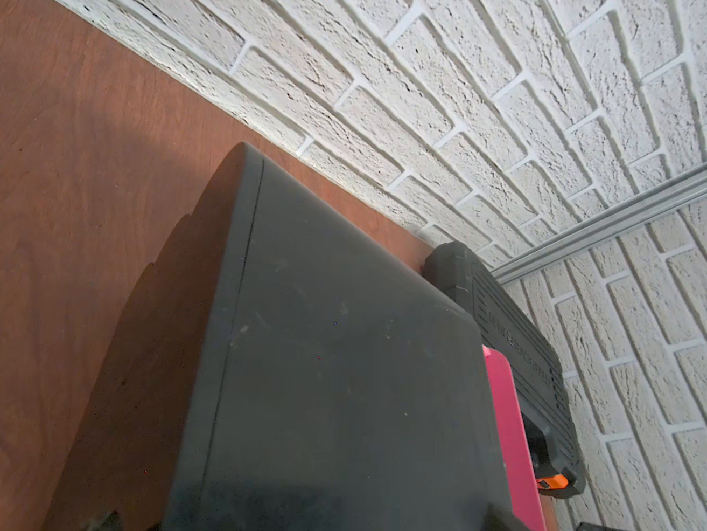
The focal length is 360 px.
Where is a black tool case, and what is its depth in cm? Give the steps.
Location: (459, 274)
Edge pixels: (450, 242), (584, 488)
Span in the image = √((584 − 450)² + (488 − 242)²) = 280 px
Real span ≈ 42.4 cm
Distance from the camera = focal length × real span ÷ span in the image = 360 × 42.4 ÷ 280 = 54.5 cm
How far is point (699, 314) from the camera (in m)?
0.602
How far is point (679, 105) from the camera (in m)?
0.515
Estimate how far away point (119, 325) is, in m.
0.262
